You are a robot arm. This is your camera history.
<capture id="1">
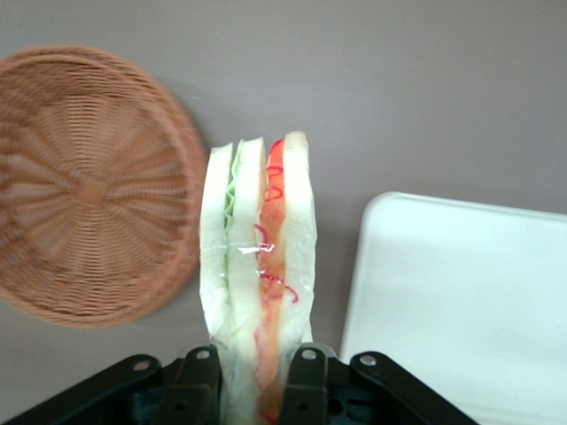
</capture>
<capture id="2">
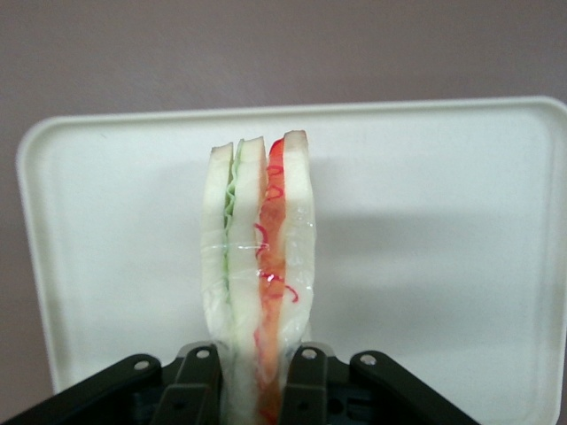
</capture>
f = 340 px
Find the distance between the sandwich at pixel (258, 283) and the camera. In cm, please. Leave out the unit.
12.3
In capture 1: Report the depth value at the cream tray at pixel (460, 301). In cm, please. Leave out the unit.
40.4
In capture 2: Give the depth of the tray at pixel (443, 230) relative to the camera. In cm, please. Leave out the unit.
25.5
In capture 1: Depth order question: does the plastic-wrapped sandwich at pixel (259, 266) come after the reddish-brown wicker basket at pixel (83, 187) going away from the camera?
No.
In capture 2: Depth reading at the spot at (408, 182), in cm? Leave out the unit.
24.9
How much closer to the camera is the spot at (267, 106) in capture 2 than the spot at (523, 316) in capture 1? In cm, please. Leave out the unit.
16.4
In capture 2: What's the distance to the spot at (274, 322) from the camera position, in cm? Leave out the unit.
11.8
